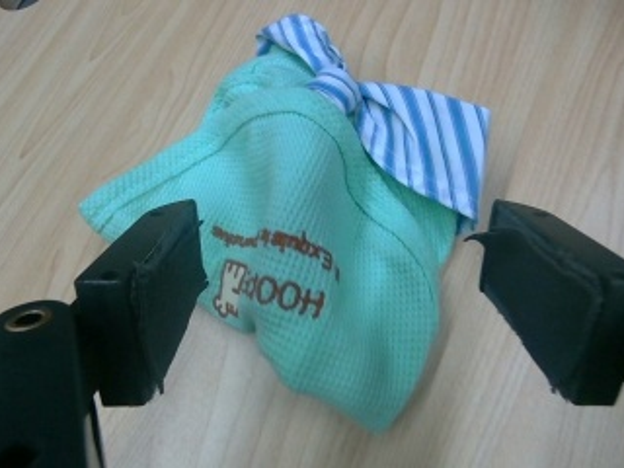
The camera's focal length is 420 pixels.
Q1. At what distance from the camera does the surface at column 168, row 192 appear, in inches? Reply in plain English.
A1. In camera coordinates, the surface at column 168, row 192 has a depth of 8.0 in.

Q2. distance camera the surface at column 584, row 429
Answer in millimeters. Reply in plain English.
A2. The camera is separated from the surface at column 584, row 429 by 150 mm.

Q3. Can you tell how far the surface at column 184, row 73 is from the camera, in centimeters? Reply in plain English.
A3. From the lens, the surface at column 184, row 73 is about 25.2 cm away.

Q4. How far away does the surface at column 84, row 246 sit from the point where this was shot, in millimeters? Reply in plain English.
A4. Measured from the camera, the surface at column 84, row 246 is 222 mm away.

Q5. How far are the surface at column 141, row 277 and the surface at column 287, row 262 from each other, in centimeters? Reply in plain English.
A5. Between the surface at column 141, row 277 and the surface at column 287, row 262, the distance is 8.1 cm.

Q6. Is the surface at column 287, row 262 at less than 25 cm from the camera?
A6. Yes.

